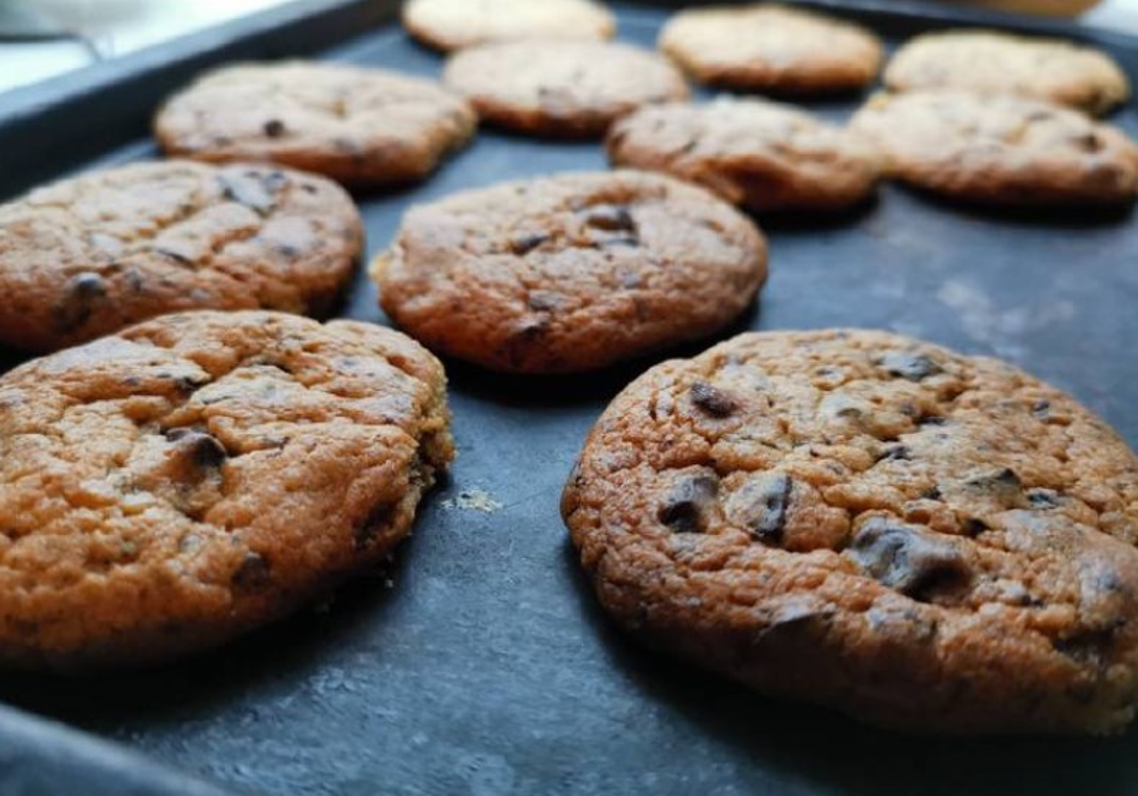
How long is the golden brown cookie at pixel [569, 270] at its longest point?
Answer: ~63 mm.
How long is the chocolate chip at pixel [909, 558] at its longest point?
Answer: ~15 mm.
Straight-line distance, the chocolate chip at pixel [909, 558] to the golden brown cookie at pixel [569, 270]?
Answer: ~83 mm.
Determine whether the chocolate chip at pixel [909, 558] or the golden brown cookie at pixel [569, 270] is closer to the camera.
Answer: The chocolate chip.
